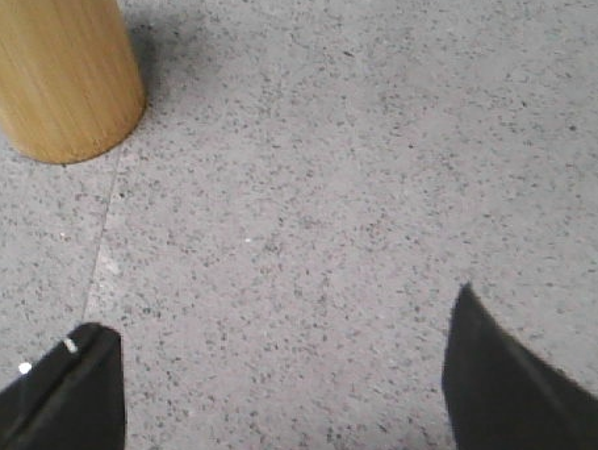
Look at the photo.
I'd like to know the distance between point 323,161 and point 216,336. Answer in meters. 0.107 meters.
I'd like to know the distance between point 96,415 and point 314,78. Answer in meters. 0.290 meters.
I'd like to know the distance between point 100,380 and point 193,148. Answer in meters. 0.250 meters.
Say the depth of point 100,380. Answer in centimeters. 10.3 centimeters.
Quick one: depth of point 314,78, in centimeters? 36.6 centimeters.
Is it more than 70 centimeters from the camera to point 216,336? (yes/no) No.
